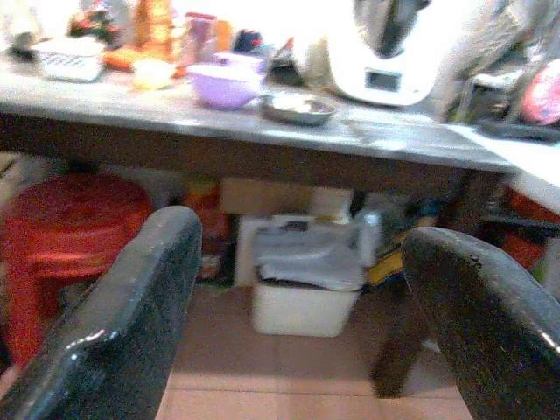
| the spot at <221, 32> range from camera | 1006 mm. |
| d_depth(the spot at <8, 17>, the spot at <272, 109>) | 360 mm. |
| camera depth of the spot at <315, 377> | 1000 mm. |
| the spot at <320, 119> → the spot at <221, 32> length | 575 mm. |
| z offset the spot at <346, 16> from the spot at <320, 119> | 346 mm. |
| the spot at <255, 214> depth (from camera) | 1149 mm. |
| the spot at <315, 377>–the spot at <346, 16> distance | 1008 mm. |
